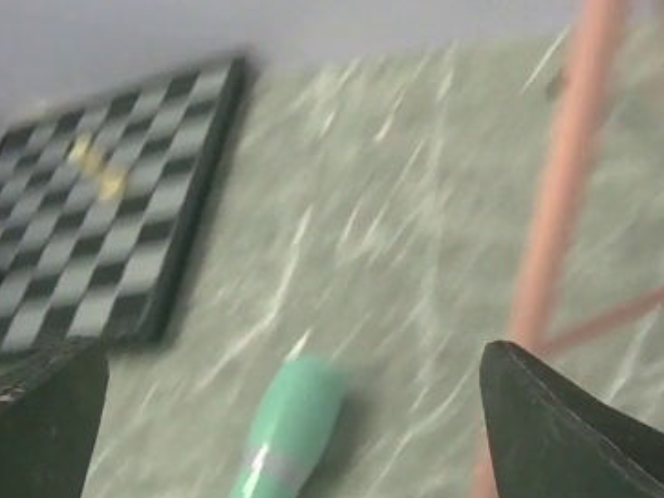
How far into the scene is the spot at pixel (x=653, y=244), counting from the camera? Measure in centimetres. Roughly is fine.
44cm
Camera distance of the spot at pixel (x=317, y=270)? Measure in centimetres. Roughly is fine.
55cm
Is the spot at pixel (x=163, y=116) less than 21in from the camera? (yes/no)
no
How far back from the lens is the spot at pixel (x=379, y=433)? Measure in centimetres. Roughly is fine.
45cm
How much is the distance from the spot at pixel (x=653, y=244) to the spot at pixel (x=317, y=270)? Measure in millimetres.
218mm
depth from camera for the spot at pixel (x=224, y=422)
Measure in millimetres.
505mm
